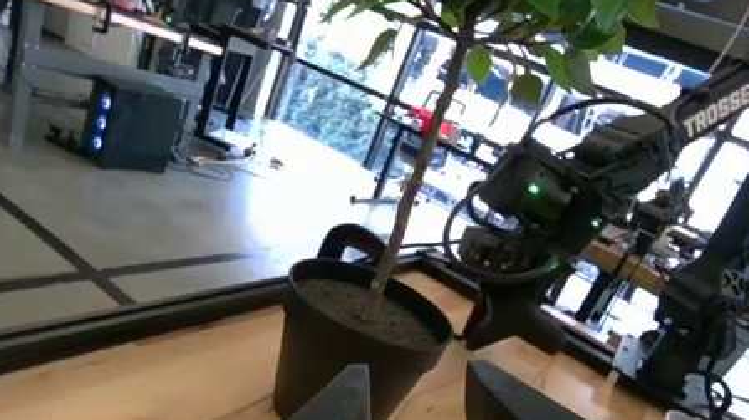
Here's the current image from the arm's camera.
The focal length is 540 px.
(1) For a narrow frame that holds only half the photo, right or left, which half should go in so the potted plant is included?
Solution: right
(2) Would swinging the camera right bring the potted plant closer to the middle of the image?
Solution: yes
